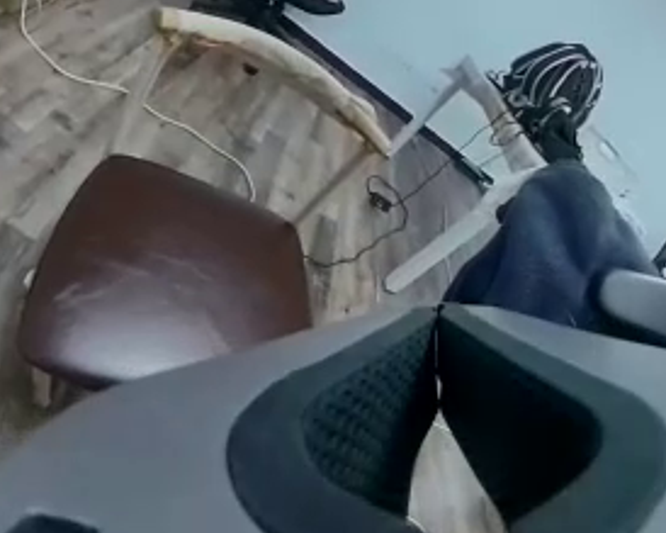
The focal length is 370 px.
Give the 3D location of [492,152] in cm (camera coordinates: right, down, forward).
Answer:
(121.2, -84.2, 255.9)

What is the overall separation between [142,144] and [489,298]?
1.183m

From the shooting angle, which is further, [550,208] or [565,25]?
[565,25]

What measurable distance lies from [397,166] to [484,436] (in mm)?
2069

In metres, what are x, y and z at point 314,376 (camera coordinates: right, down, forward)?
(-0.004, 0.024, 0.085)

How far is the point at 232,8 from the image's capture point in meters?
1.553

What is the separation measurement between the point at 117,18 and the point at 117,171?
3.766ft

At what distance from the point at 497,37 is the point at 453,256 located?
148.2cm

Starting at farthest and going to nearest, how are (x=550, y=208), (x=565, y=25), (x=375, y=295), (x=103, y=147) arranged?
(x=565, y=25)
(x=375, y=295)
(x=103, y=147)
(x=550, y=208)

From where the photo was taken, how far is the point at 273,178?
138.3 cm

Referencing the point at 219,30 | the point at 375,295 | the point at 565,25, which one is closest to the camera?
the point at 219,30

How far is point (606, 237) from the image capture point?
152mm

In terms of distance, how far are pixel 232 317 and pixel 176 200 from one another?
0.199 metres

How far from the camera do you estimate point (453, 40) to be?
6.434ft

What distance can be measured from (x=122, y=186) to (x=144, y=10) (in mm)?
1311

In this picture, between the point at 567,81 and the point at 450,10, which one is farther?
the point at 450,10

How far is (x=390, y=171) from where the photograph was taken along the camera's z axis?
1.963 m

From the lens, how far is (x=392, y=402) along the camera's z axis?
0.099 m

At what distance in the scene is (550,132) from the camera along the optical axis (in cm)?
99.7

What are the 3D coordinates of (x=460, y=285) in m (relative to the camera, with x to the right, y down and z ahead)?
(0.061, 0.012, 0.179)

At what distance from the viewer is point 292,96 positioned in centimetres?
173.7

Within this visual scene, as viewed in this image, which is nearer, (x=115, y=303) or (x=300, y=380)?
(x=300, y=380)

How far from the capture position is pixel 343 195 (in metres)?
1.607
